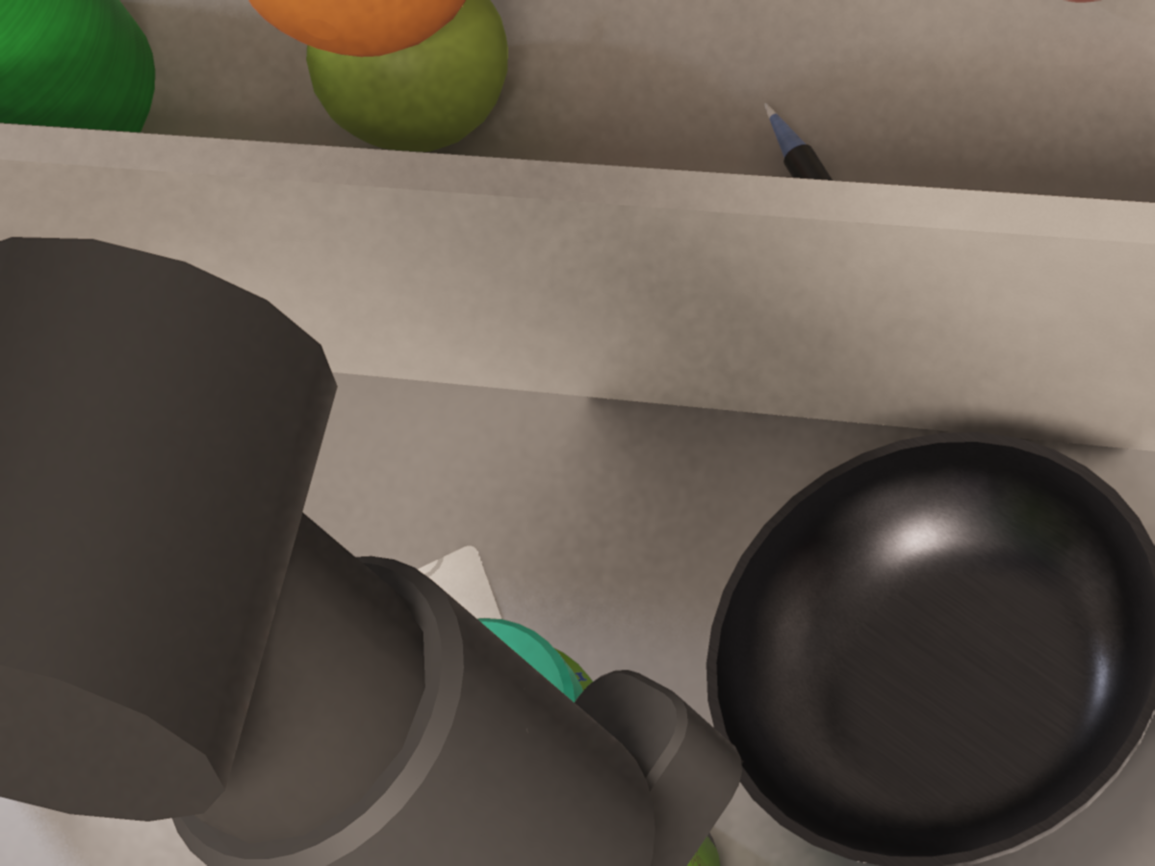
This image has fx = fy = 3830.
distance the spot at pixel x=925, y=180 to the bowl seen at x=937, y=650: 157 millimeters
the bowl seen at x=937, y=650 observed depth: 1074 millimeters
depth reading for the spot at pixel x=1112, y=120: 1140 millimeters
the spot at pixel x=1127, y=530 distance from viewpoint: 1045 millimeters
the spot at pixel x=845, y=471 distance to camera: 1078 millimeters
